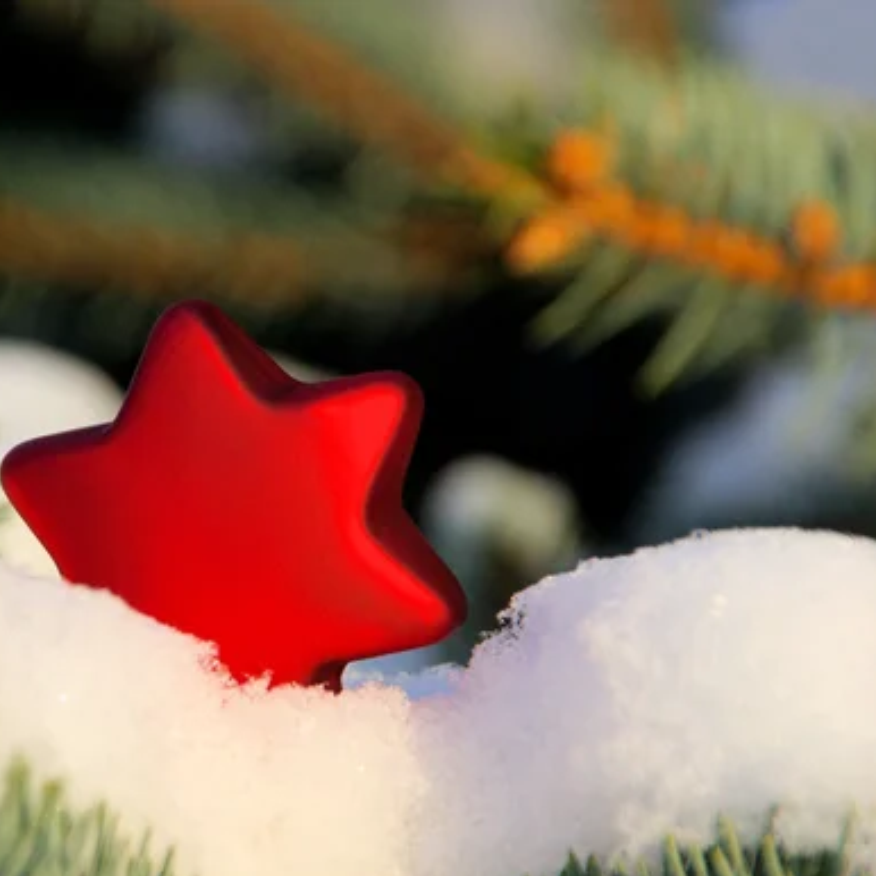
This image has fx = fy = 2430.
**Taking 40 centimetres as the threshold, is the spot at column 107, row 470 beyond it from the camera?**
No.

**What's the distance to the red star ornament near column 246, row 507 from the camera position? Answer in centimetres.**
32.3 centimetres from the camera.

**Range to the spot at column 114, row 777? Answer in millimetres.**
Roughly 296 millimetres from the viewpoint.

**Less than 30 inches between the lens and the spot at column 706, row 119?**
Yes.

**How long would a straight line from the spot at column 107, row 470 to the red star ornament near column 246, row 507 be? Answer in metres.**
Close to 0.021 metres.

